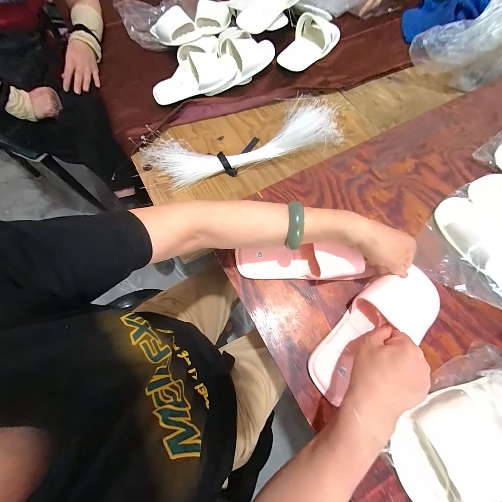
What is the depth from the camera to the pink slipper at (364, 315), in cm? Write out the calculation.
Edges: (310, 378), (432, 284)
True size parallel to the image plane ≈ 21.6 cm
Apparent size = √((432 − 310)² + (378 − 284)²) = 154 px
Focal length ≈ 230 px
Depth = focal length × true size ÷ apparent size = 230 × 21.6 ÷ 154 = 32.3 cm
